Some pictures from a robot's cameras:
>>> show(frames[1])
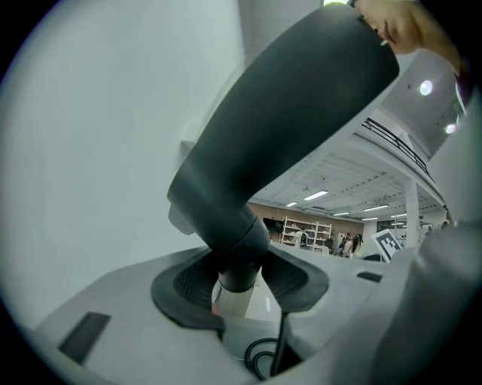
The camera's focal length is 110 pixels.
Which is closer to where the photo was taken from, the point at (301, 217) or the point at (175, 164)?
the point at (175, 164)
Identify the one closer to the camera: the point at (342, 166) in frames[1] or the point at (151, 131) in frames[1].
the point at (151, 131) in frames[1]
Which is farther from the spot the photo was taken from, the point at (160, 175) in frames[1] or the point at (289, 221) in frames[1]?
the point at (289, 221) in frames[1]
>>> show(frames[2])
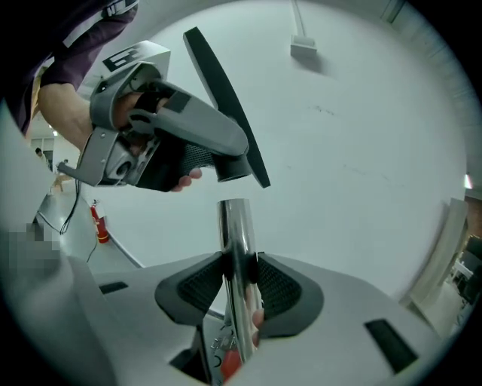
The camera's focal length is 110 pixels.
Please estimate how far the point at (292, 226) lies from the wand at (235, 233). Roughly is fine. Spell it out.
twenty-seven centimetres
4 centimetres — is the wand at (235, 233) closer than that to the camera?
no
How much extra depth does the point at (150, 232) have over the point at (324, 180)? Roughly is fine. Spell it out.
eighteen centimetres
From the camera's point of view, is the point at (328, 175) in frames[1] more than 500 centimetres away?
no
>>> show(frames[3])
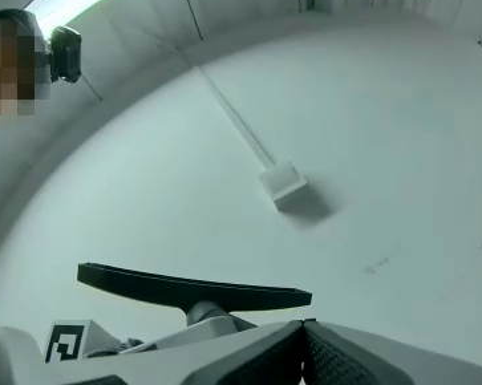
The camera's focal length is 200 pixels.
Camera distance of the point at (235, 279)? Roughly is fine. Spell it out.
forty centimetres
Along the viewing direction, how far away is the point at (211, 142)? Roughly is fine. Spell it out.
sixty-two centimetres
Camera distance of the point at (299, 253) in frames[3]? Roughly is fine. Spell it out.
thirty-eight centimetres
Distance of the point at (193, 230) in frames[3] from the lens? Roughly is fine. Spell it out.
forty-nine centimetres
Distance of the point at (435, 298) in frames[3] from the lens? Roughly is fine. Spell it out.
twenty-four centimetres
